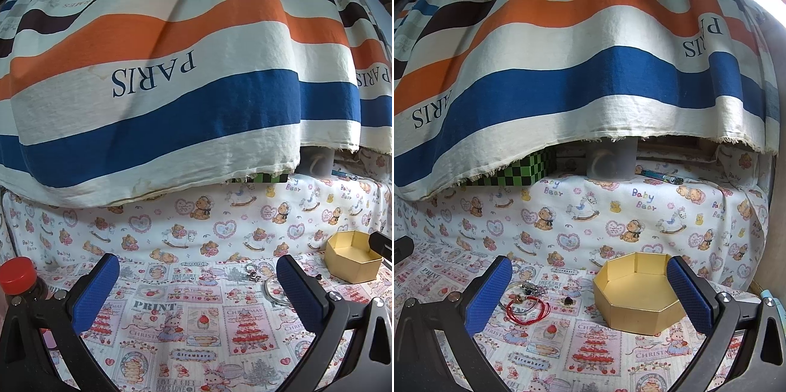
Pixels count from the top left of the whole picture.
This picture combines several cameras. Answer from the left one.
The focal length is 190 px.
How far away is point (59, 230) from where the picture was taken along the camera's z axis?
27.2 centimetres

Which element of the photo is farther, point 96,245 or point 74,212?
point 96,245

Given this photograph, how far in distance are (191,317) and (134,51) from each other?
0.325 meters

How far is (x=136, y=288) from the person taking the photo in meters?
0.232

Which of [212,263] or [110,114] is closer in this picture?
[110,114]

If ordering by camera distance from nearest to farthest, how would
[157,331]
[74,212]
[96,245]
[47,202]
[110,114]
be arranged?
1. [157,331]
2. [110,114]
3. [47,202]
4. [74,212]
5. [96,245]

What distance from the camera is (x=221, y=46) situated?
0.162 metres

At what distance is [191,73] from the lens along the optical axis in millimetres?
184

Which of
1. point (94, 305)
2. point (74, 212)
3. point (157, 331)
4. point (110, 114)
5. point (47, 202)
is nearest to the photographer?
point (94, 305)

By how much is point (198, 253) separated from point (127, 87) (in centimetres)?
27.0

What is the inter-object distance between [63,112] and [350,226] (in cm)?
53.2

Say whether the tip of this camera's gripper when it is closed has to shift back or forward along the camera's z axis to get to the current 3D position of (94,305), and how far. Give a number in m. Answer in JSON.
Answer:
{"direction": "back", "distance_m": 0.059}

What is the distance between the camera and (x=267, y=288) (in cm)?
22.8

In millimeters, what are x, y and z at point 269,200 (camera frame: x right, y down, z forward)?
(115, 6, 274)

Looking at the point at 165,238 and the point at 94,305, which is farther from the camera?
the point at 165,238

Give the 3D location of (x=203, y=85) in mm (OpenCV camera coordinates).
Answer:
(8, -121, 177)

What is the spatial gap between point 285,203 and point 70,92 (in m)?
0.341

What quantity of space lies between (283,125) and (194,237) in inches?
8.21

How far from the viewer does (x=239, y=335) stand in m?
0.156

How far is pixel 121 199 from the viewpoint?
8.67 inches

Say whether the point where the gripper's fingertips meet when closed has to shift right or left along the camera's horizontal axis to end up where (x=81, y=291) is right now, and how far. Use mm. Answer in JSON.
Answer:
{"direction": "left", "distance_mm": 53}

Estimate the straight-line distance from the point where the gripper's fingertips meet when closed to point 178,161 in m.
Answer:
0.102

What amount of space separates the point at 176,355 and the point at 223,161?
205 millimetres

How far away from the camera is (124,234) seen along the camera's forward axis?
28.4 centimetres

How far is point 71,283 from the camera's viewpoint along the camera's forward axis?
0.221m

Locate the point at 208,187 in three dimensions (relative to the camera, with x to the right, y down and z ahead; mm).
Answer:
(18, -12, 266)

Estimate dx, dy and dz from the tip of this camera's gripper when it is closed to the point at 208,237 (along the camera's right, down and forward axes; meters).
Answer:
(0.020, 0.028, 0.160)
